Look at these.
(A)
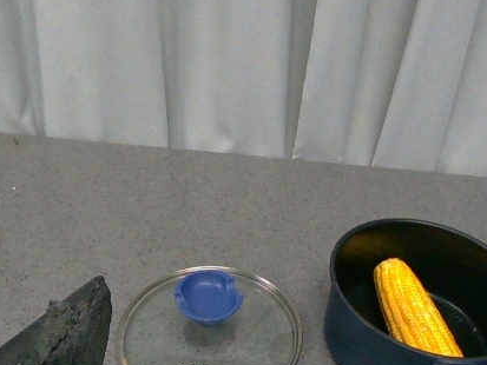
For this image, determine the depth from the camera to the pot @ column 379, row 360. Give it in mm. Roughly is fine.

Roughly 349 mm from the viewpoint.

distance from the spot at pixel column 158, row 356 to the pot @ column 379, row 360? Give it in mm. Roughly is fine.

I get 189 mm.

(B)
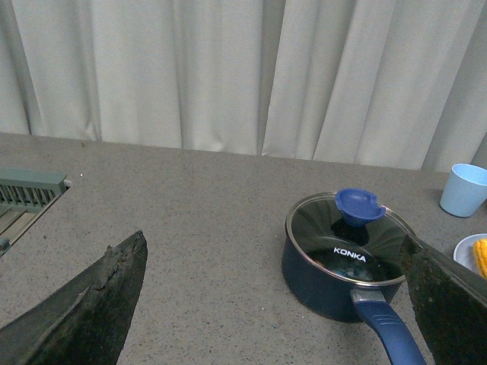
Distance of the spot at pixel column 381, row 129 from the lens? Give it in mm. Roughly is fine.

That's 691 mm.

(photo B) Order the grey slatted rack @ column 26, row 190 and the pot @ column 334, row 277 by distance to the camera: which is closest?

That would be the pot.

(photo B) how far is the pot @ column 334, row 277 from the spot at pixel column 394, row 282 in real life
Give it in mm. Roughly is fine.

My estimate is 66 mm.

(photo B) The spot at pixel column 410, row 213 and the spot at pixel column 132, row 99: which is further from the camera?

The spot at pixel column 132, row 99 is the more distant one.

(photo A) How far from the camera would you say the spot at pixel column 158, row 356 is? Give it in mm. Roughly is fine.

408 mm from the camera.

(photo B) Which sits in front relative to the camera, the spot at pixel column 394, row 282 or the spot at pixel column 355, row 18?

Should be the spot at pixel column 394, row 282.

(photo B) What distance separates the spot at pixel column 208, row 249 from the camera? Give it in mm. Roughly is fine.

It's 472 mm away.

